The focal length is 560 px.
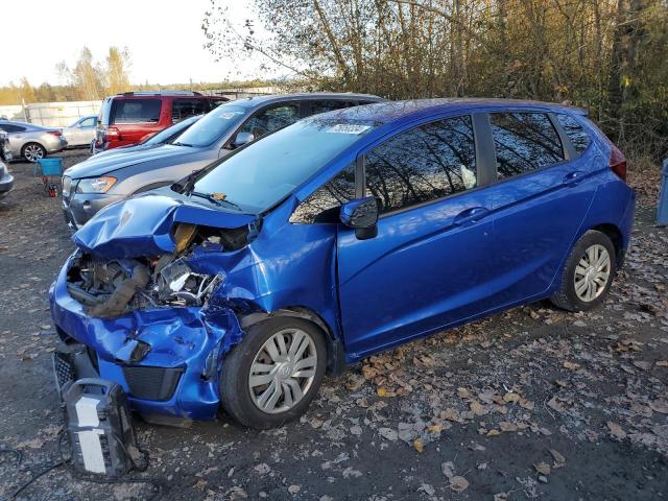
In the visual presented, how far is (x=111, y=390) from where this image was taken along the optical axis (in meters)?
2.80

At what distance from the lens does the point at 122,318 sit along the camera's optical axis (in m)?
3.08

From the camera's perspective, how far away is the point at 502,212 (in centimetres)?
388

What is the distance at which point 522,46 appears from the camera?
38.7 ft

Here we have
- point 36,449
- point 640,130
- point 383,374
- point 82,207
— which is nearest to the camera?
point 36,449

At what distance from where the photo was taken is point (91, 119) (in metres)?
23.4

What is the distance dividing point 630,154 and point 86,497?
12.1m

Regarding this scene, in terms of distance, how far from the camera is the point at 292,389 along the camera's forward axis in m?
3.28

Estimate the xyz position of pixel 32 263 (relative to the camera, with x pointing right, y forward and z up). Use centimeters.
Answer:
(-370, 689, -16)

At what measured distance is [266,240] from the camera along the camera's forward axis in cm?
312

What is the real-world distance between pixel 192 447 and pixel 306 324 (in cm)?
93

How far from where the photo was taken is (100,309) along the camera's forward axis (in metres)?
3.08

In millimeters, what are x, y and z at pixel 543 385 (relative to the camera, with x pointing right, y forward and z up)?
(1364, 3654, -881)

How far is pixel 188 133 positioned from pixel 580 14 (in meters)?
8.30

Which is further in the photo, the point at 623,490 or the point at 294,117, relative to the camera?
the point at 294,117

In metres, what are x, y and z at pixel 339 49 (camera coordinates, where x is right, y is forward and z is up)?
(0.14, 13.70, 4.91)

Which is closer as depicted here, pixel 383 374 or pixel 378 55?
pixel 383 374

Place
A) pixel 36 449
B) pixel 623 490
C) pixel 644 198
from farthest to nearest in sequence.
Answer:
1. pixel 644 198
2. pixel 36 449
3. pixel 623 490

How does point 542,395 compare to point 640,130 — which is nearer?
point 542,395

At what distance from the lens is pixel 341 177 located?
135 inches

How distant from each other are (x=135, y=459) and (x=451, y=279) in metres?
2.18

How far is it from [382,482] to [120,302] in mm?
1681

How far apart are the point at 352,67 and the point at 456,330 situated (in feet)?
35.1
